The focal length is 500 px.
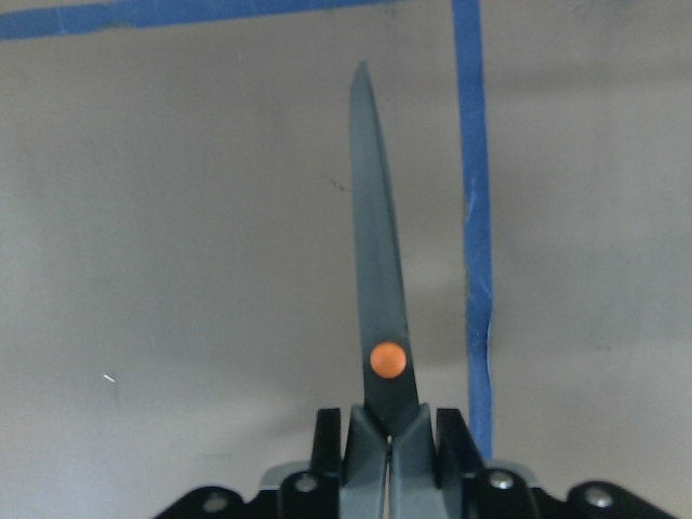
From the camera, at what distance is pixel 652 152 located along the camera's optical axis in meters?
0.194

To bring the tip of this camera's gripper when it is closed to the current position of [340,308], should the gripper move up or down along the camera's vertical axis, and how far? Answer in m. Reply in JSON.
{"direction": "up", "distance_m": 0.038}

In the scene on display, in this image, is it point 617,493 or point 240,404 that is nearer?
point 617,493

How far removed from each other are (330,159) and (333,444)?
0.108 m

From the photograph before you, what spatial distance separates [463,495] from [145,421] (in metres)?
0.152

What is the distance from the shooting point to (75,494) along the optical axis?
0.225 m

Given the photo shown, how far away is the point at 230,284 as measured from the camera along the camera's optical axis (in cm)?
20.6

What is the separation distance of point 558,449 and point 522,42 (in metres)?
0.170

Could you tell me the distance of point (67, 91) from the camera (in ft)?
0.627

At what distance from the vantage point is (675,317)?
0.207 m

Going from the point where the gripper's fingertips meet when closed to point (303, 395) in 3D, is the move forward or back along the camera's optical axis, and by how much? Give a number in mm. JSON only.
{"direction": "forward", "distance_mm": 54}

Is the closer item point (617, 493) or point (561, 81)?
point (617, 493)

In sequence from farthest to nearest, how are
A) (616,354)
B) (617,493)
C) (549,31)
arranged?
1. (616,354)
2. (549,31)
3. (617,493)

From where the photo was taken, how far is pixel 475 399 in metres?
0.215

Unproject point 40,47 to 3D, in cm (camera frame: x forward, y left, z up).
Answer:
(18.8, 11.7, 8.0)

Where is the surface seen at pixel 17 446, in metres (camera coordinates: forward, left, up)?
(0.221, 0.148, -0.083)

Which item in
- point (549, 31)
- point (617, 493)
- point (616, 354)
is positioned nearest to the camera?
point (617, 493)

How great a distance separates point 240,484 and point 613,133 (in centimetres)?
21.5

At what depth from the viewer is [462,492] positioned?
122 mm

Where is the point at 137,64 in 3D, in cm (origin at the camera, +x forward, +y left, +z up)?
(18.9, 8.1, 7.4)

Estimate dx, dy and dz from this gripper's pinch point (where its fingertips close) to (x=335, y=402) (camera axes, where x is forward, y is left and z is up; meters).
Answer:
(0.055, 0.018, -0.004)

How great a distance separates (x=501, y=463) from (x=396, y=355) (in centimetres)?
9.9

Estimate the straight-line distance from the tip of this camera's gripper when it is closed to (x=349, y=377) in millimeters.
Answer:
54

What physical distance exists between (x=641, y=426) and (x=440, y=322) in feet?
0.331

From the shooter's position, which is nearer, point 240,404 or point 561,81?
point 561,81

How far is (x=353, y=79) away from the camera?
189mm

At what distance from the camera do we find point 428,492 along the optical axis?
0.472ft
